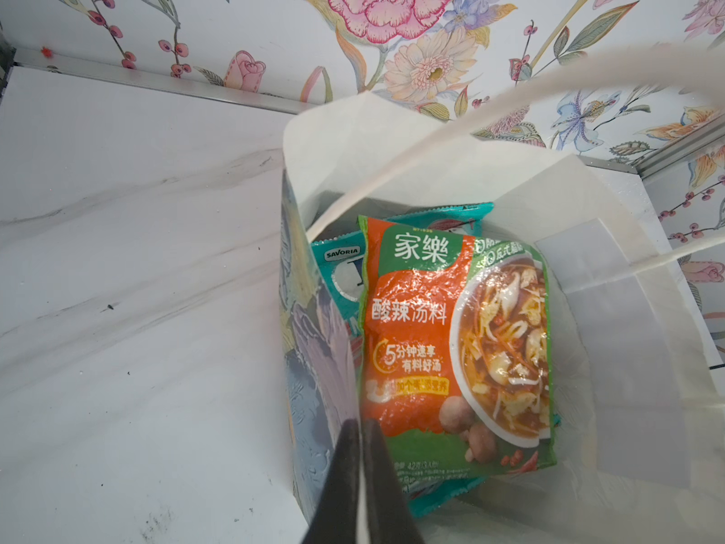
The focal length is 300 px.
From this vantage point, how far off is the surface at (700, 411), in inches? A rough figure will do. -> 6
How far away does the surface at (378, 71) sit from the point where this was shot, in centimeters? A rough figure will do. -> 45
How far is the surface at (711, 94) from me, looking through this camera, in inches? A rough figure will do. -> 21
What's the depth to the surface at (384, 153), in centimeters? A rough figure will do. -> 15
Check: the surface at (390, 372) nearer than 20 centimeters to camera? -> yes
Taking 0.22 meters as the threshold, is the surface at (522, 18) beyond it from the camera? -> yes
